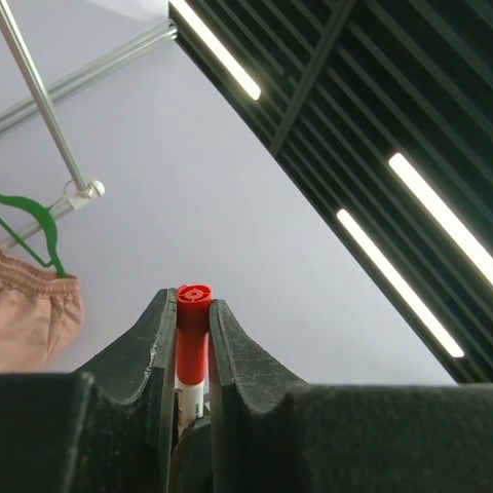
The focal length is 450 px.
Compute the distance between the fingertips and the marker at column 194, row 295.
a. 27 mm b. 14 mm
b
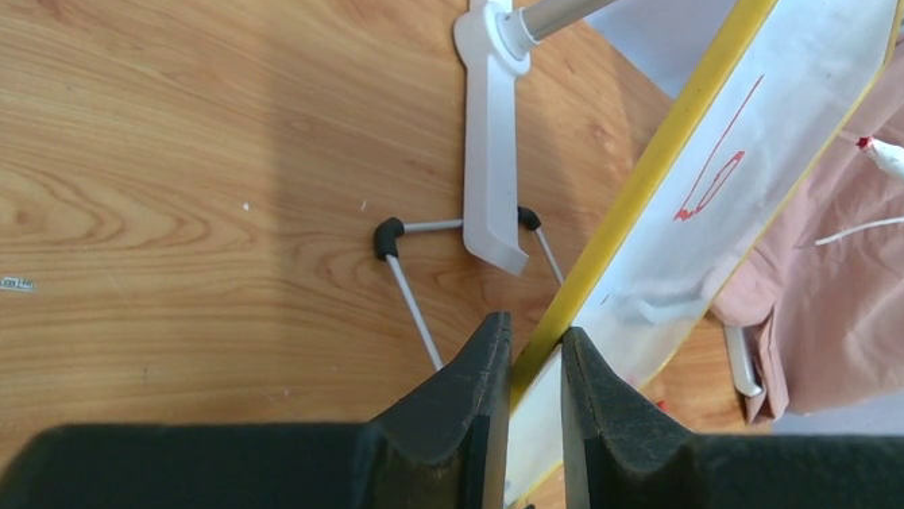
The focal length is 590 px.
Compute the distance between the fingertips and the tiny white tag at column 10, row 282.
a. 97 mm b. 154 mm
b
